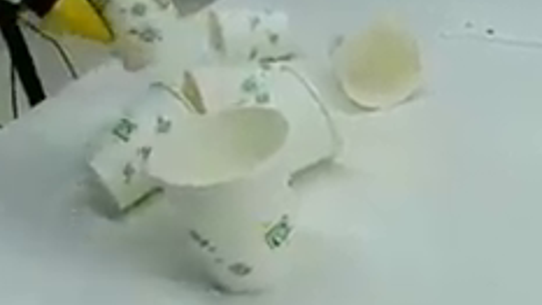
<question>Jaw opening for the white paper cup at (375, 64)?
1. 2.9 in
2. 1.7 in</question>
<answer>1. 2.9 in</answer>
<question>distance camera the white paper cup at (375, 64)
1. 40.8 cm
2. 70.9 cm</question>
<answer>1. 40.8 cm</answer>
